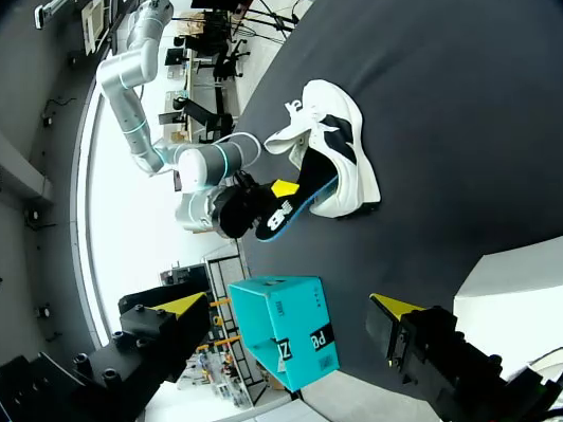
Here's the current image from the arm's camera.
(1) Please report the distance between the lens and the shoe located at (341, 153). A rough figure will do.
Solution: 1 ft.
(2) I'm wondering how far pixel (135, 218) is from pixel (423, 280).
A) 21 ft
B) 11 ft
Solution: B) 11 ft
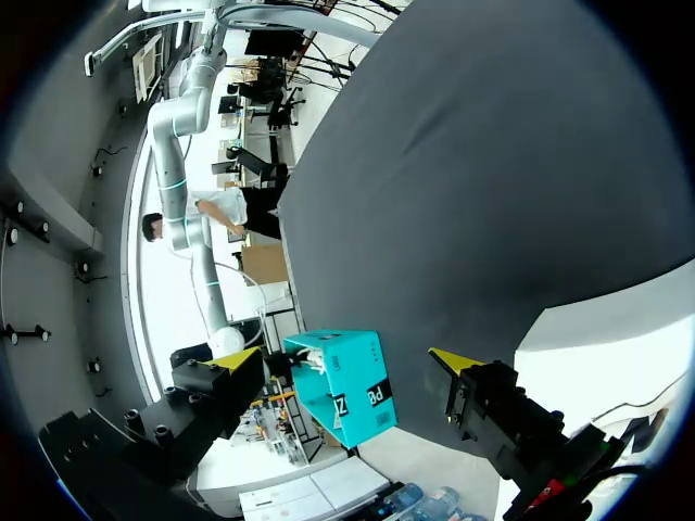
(3) Please report the distance between the lens and pixel (266, 254).
A) 36 ft
B) 8 ft
C) 4 ft
D) 17 ft
Solution: B) 8 ft
(4) I'm wondering how far pixel (414, 390) is from pixel (154, 270).
A) 21 ft
B) 38 ft
C) 68 ft
D) 11 ft
Solution: D) 11 ft
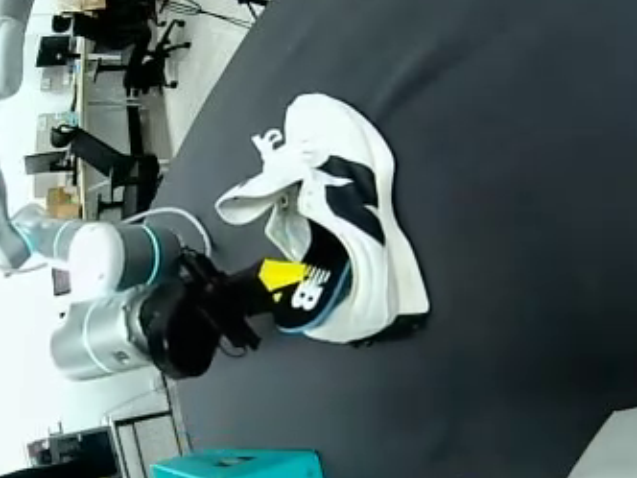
(5) Please report the distance between the lens and the insole located at (304, 298).
A) 2 ft
B) 1 ft
Solution: B) 1 ft
(6) I'm wondering how far the shoe located at (352, 212) is from pixel (144, 64).
A) 23 ft
B) 12 ft
Solution: B) 12 ft
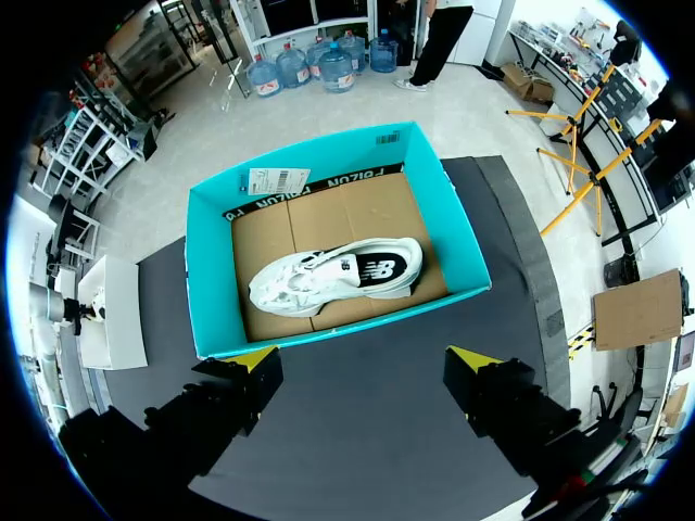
(7) Please report the distance between the lens and pixel (438, 78).
A) 10 ft
B) 36 ft
C) 5 ft
D) 19 ft
Solution: C) 5 ft
(8) I'm wondering how far pixel (205, 345) is from pixel (466, 116).
A) 4 ft
B) 2 ft
C) 3 ft
D) 7 ft
Solution: D) 7 ft
